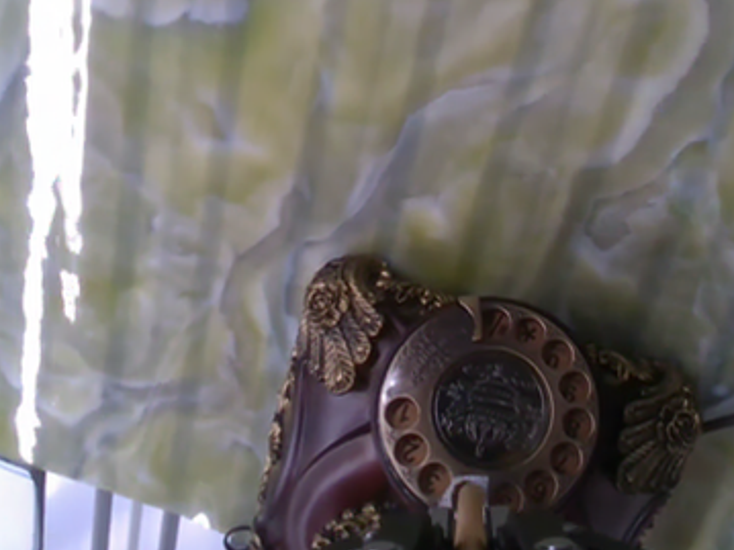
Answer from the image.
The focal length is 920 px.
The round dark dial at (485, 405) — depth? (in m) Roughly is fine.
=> 0.34 meters
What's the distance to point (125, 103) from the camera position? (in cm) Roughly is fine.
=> 42 centimeters
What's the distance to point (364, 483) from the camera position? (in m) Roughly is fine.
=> 0.37 meters
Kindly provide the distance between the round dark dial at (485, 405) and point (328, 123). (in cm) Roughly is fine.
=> 14 centimeters
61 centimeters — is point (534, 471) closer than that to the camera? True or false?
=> true
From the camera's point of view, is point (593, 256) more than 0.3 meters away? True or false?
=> true
